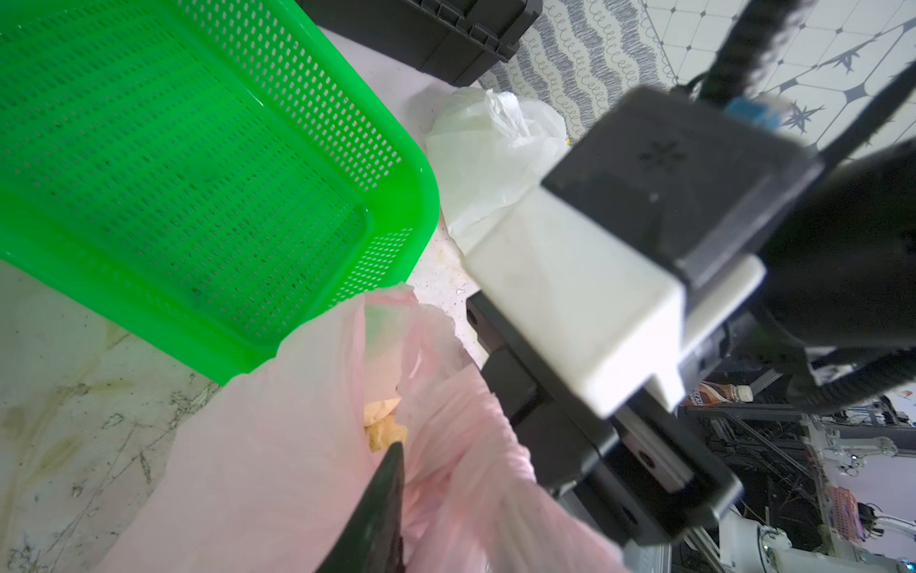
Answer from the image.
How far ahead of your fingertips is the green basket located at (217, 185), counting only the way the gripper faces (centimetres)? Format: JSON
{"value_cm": 24.2}
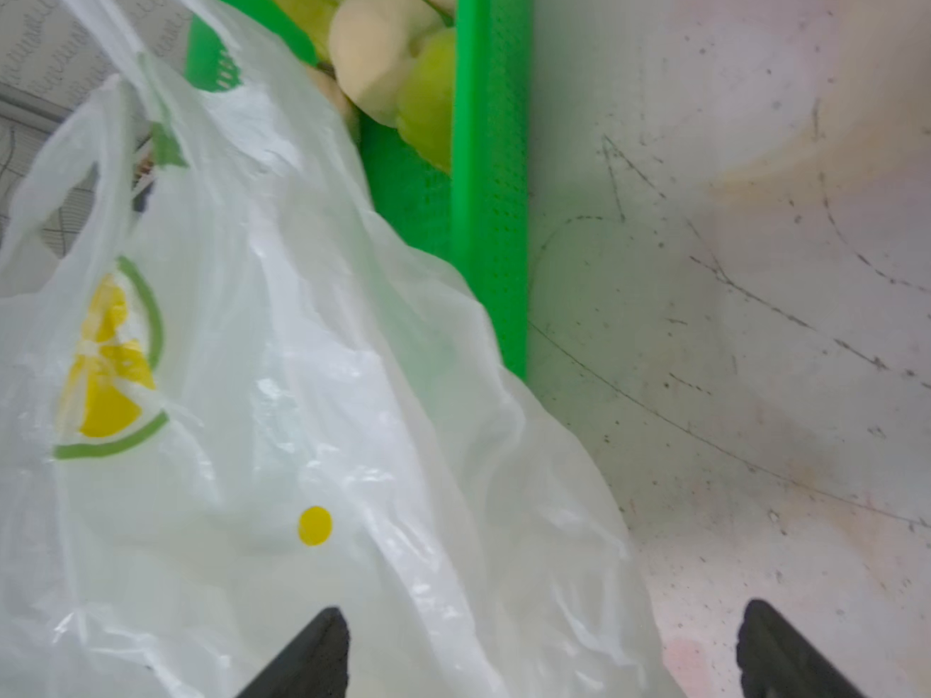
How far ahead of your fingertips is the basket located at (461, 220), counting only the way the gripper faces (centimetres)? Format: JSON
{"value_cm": 11.9}
